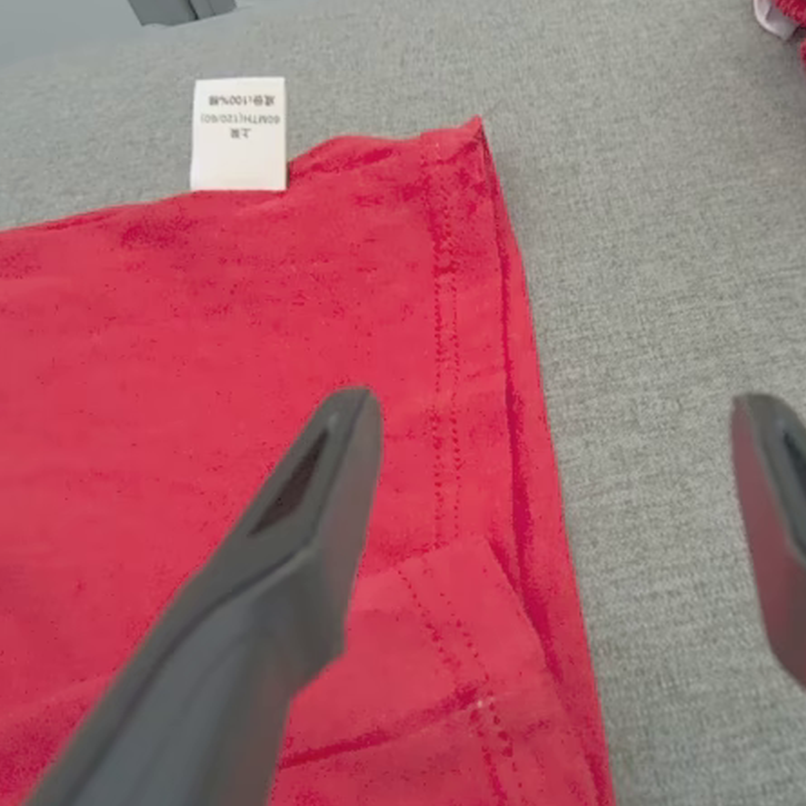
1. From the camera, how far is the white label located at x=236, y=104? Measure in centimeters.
24.7
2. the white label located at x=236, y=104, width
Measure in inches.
1.0
